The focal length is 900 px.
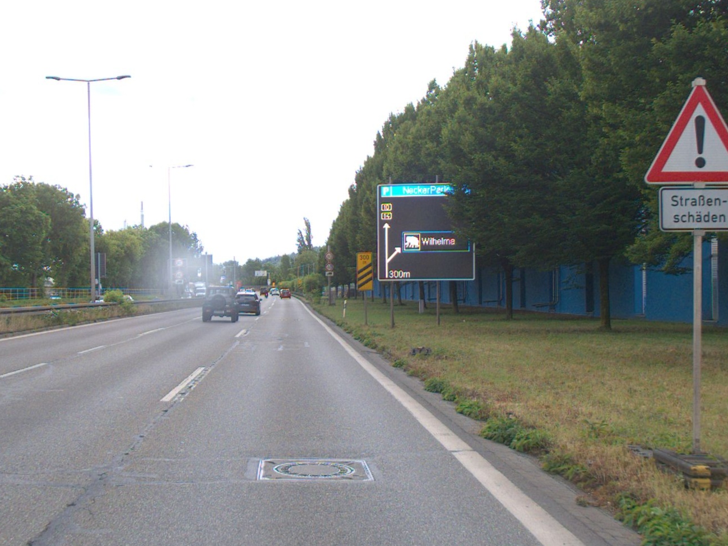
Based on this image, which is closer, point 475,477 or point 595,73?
point 475,477

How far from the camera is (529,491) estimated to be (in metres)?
7.13

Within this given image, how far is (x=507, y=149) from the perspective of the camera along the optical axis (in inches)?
1100

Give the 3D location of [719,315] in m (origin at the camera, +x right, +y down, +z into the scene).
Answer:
(12.72, 1.45, 33.27)

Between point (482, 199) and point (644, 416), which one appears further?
point (482, 199)

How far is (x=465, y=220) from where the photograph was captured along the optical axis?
34.6 metres

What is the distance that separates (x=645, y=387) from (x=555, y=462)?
4791 mm

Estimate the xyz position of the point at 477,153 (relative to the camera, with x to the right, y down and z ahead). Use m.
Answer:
(3.47, -3.51, 28.22)

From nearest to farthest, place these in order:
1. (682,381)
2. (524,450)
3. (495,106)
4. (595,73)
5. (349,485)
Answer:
(349,485) < (524,450) < (682,381) < (595,73) < (495,106)

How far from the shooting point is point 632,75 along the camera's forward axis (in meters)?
17.0

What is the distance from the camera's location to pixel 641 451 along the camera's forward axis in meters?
7.66

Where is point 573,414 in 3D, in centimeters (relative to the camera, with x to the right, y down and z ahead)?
(241, 156, 1058)

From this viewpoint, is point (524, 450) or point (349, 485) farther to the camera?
point (524, 450)

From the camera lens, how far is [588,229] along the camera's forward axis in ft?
87.9

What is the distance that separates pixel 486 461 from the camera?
8.36 metres

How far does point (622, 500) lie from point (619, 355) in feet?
39.9

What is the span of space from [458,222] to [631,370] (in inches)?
603

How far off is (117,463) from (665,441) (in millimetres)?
4772

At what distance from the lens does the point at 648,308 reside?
39.8 metres

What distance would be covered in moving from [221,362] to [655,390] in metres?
9.95

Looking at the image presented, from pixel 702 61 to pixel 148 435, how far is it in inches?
416

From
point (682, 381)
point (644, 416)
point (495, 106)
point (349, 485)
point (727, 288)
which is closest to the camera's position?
point (349, 485)

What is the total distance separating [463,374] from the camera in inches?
609
